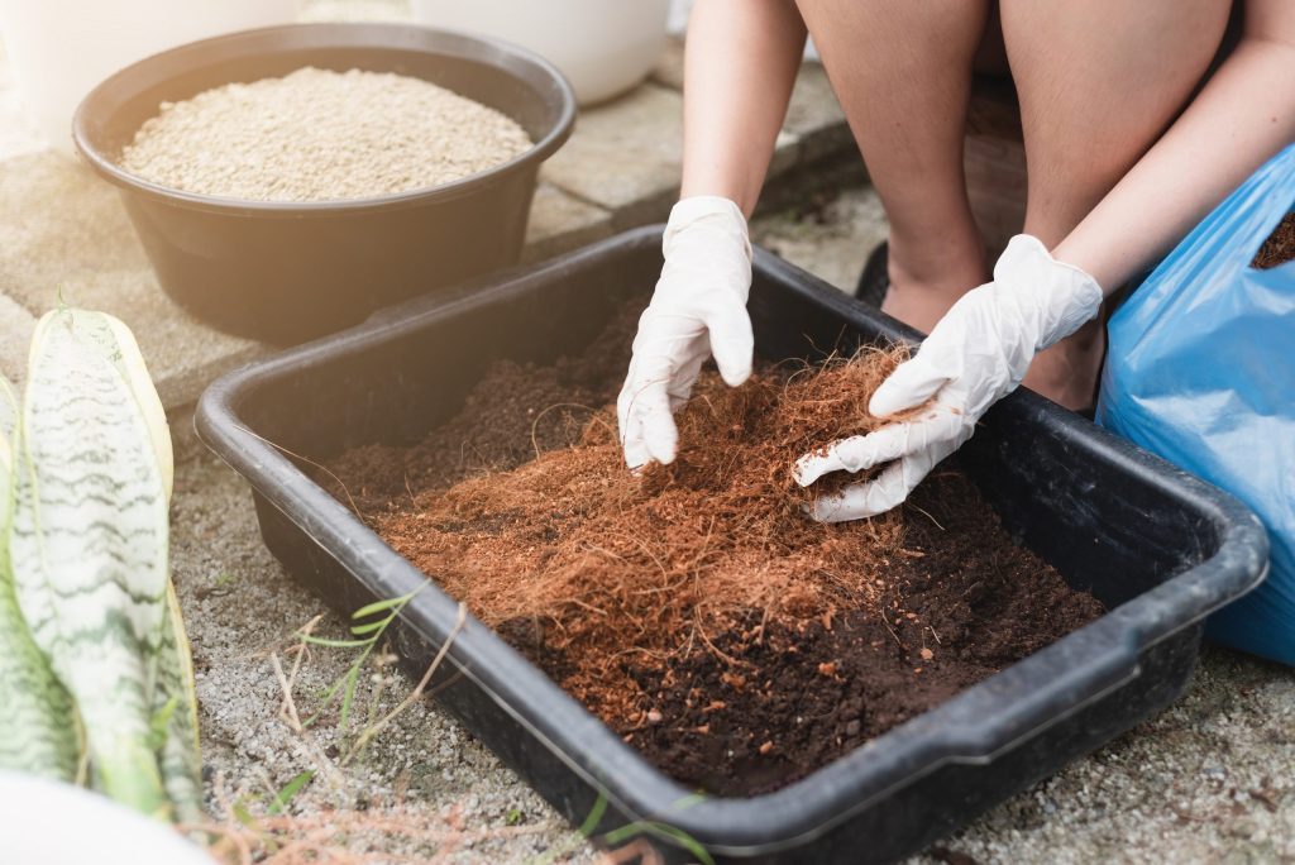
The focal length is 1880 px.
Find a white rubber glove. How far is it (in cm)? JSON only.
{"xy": [956, 377], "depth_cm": 101.5}
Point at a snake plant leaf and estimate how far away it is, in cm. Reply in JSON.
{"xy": [100, 545], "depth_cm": 89.4}
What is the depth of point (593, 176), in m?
1.48
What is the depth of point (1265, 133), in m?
1.03
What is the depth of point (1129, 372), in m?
1.05
